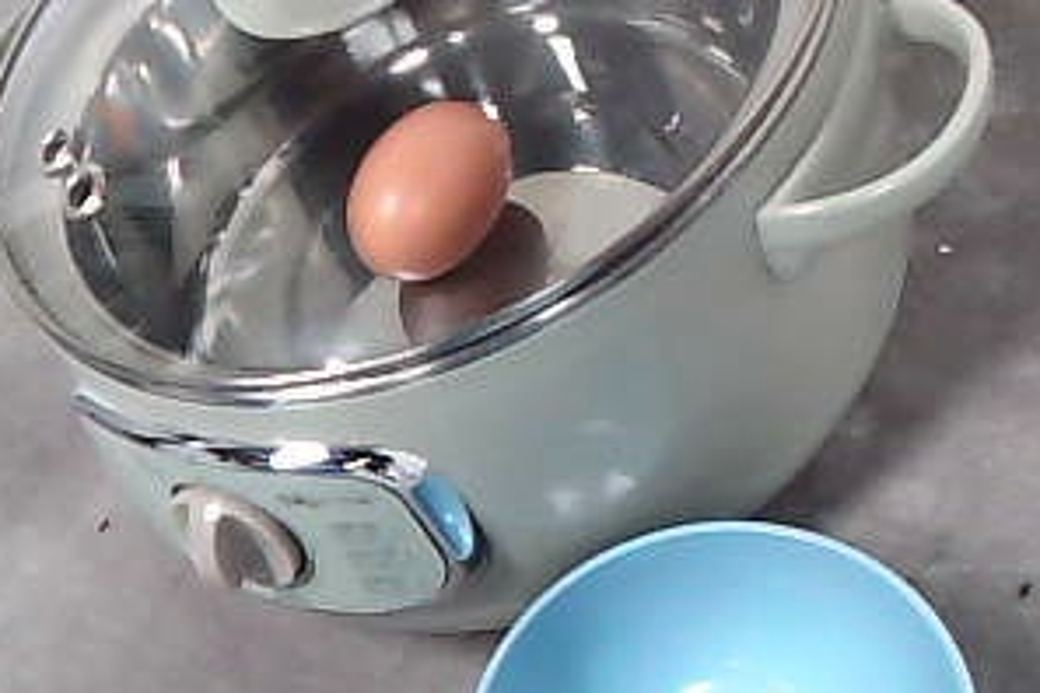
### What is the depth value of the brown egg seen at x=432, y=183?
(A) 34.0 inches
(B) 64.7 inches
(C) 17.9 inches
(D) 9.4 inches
C

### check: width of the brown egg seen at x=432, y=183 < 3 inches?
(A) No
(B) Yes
B

